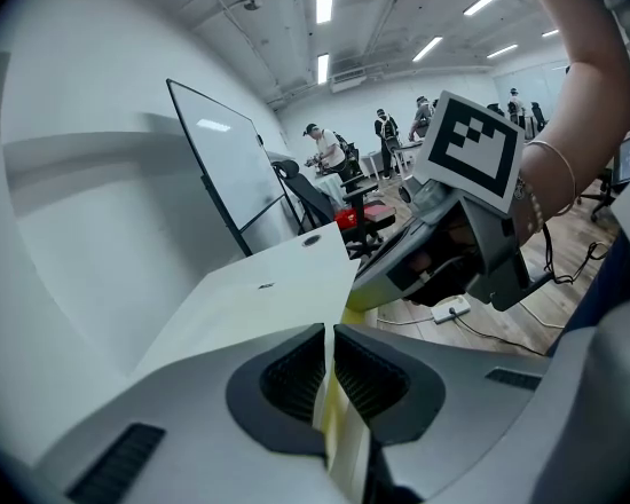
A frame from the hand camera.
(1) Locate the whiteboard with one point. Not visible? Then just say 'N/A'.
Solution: [227, 166]
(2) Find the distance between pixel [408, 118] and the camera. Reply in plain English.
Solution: By my estimate, pixel [408, 118] is 351.2 cm from the camera.
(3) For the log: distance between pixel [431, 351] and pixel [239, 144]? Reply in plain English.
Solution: As the crow flies, pixel [431, 351] to pixel [239, 144] is 145.5 cm.
